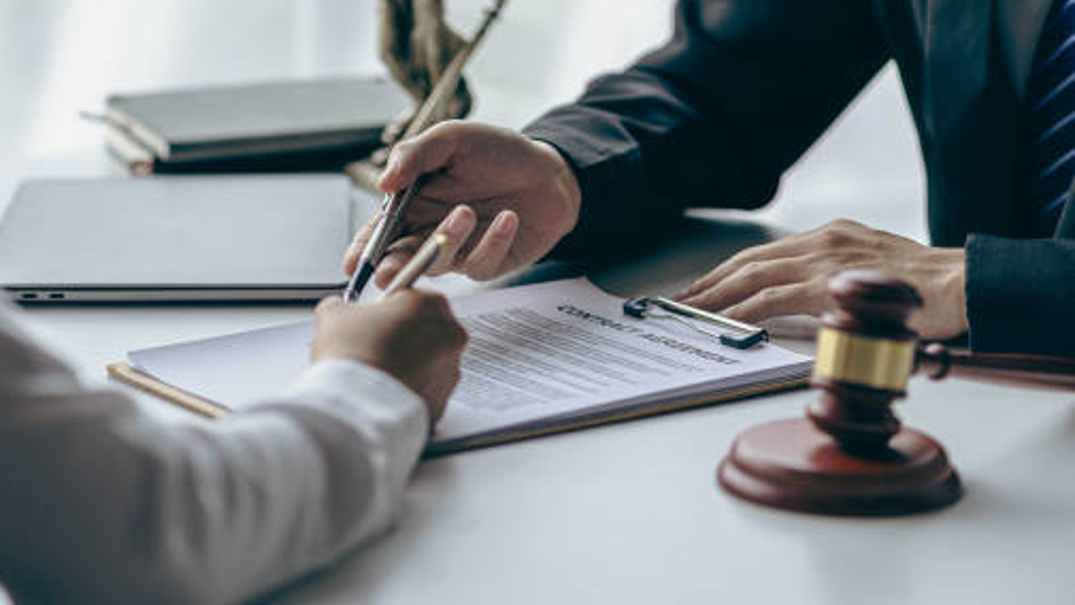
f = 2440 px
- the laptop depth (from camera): 130.8cm
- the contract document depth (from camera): 111.0cm
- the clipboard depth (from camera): 104.0cm
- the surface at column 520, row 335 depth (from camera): 114.9cm
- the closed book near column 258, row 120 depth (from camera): 154.3cm
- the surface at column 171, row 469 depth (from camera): 89.9cm
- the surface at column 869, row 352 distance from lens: 96.4cm
